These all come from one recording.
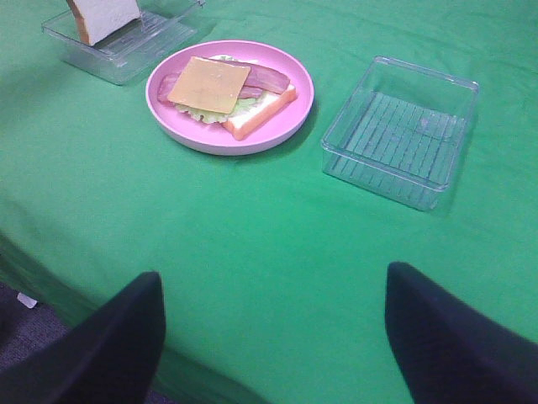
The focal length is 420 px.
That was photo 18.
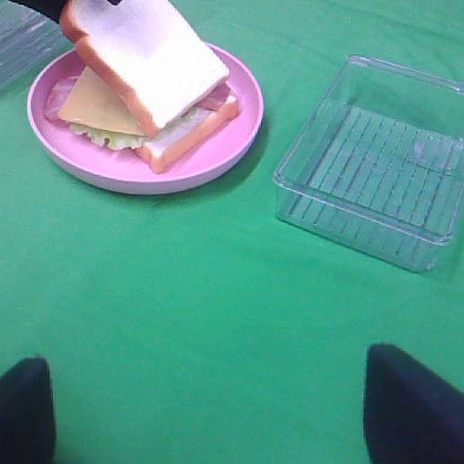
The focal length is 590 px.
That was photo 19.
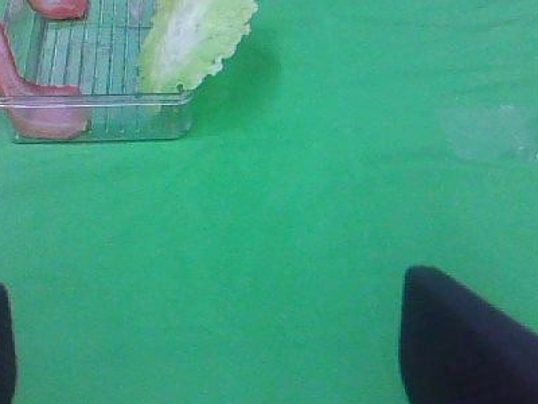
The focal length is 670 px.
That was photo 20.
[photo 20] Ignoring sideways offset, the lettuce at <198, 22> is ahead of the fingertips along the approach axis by 346mm.
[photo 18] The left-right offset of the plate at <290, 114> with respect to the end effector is 35mm to the right.
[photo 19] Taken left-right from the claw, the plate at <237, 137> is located 41mm to the right.
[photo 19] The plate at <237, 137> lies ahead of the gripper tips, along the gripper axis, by 408mm.
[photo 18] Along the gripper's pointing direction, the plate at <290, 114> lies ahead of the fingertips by 414mm.
